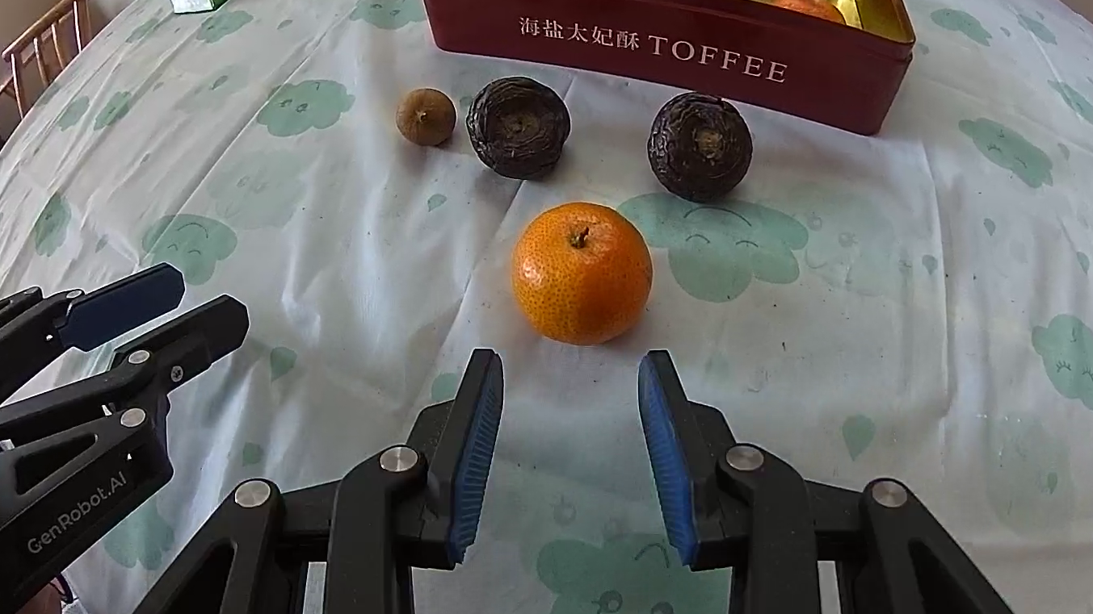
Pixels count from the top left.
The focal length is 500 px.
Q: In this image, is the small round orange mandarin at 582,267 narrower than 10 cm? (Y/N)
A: Y
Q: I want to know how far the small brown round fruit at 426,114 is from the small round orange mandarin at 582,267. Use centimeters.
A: Approx. 9.8 cm
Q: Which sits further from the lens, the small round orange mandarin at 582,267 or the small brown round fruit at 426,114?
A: The small brown round fruit
